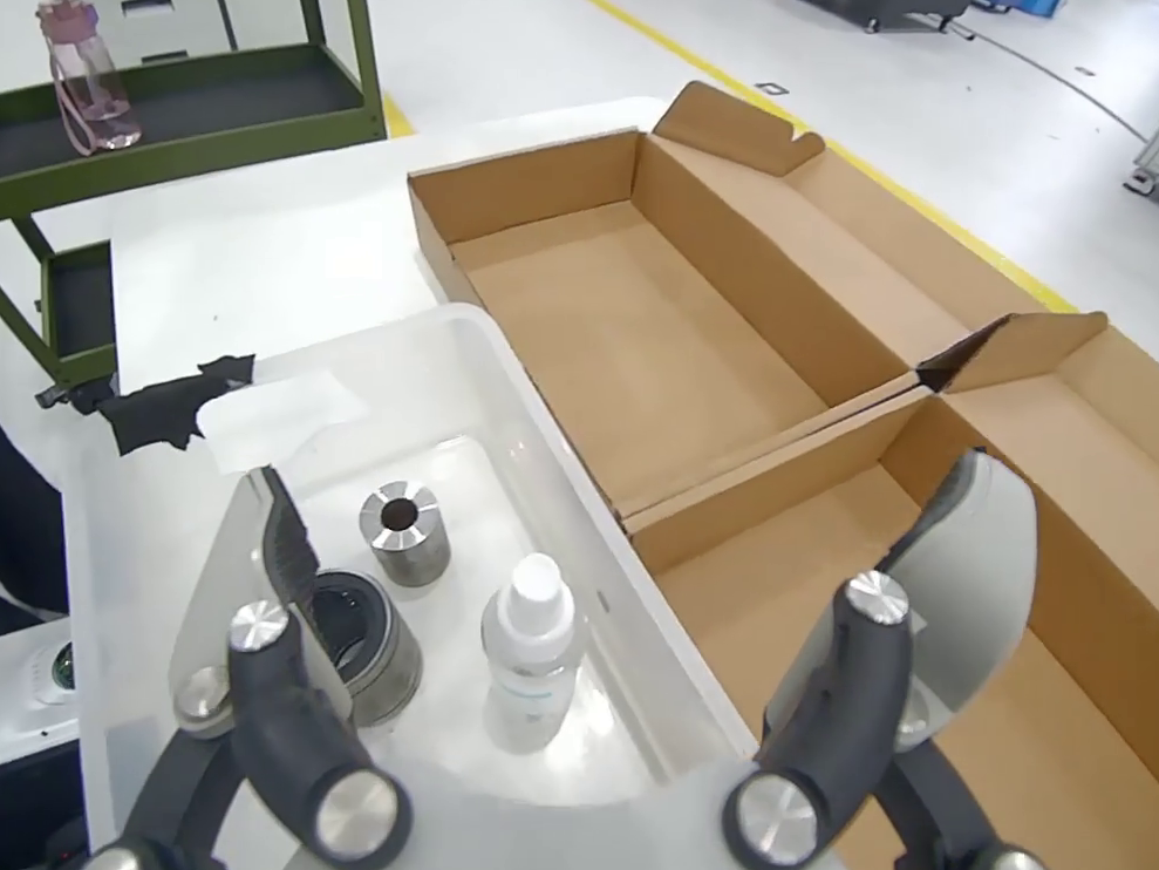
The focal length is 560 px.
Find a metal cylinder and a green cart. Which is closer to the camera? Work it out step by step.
Metal cylinder: pixel (403, 534), depth ≈ 27.0 cm
Green cart: pixel (237, 143), depth ≈ 86.8 cm
Comparison: 27.0 < 86.8
Closer to the camera: metal cylinder
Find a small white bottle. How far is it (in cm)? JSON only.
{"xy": [530, 646], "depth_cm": 18.4}
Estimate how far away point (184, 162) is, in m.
0.85
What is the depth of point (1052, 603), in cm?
28.6
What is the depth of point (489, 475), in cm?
34.9
